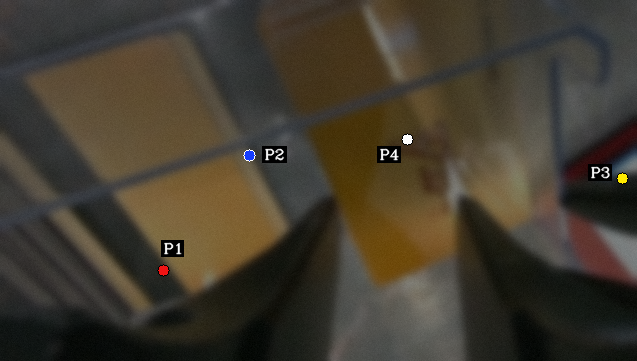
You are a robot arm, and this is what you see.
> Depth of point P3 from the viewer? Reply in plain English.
Looks like 11.4 cm.
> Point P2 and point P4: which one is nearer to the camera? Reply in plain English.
Point P4 is closer to the camera.
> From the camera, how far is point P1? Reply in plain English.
Maybe 18.8 cm.
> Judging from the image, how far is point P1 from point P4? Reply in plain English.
I'd say 9.6 cm.
